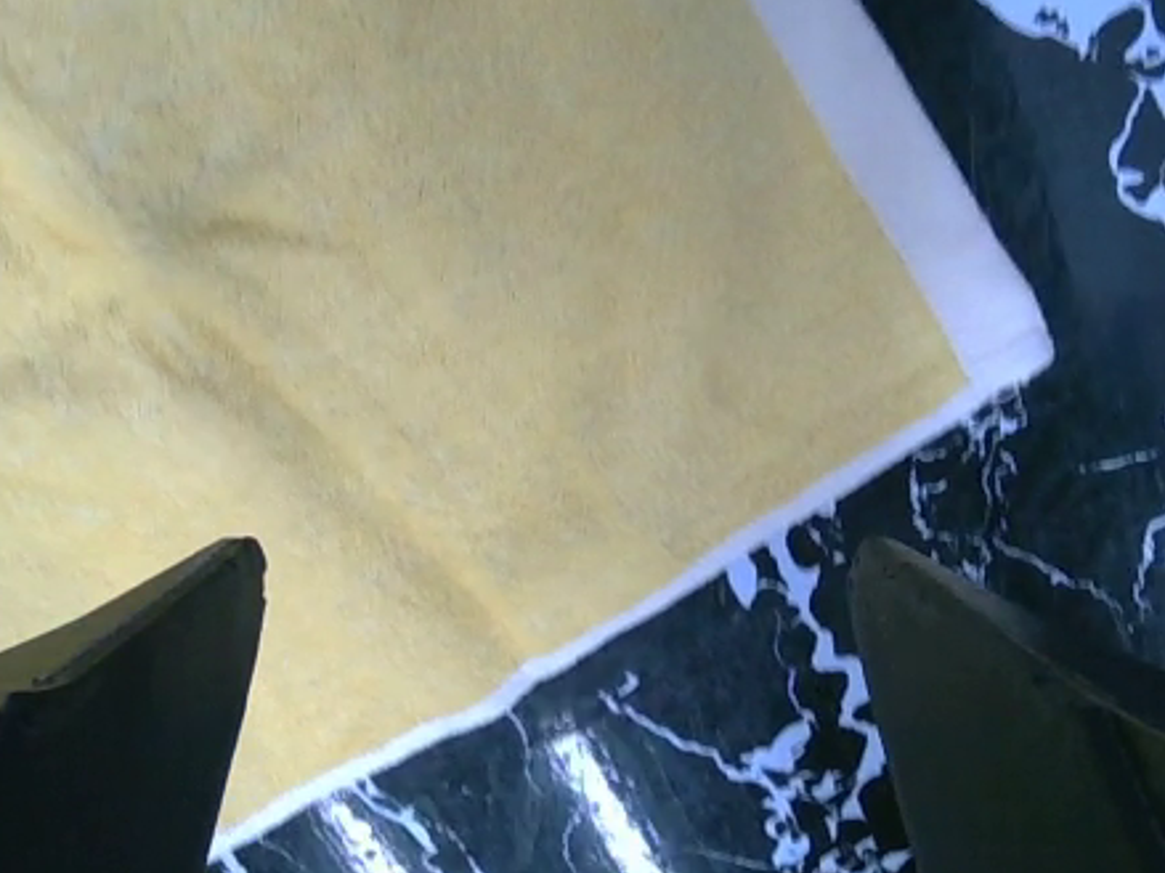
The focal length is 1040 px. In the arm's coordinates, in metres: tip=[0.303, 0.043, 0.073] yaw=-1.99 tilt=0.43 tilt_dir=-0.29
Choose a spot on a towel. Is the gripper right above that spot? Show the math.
Towel: pixel (322, 168)
Where the gripper would land: (576, 392)
Error right in the picture ≈ -0.046 m
Error up in the picture ≈ 0.044 m
Picture right, in the arm's axes = (cos(yaw), sin(yaw)) = (cos(-1.99), sin(-1.99)) = (-0.407, -0.913)
Picture up, in the arm's axes = (-sin(yaw), cos(yaw)) = (0.913, -0.407)
Move = error right × picture right + error up × picture up = -0.046 × (-0.407, -0.913) + 0.044 × (0.913, -0.407) = (0.059, 0.024) m
Target = tip + move = (0.303, 0.043) + (0.059, 0.024) = (0.362, 0.067) m
Distance to move = √(0.059² + 0.024²) = 0.064 m
Lined up (within 0.02 m)? 0.064 ≥ 0.02, so no
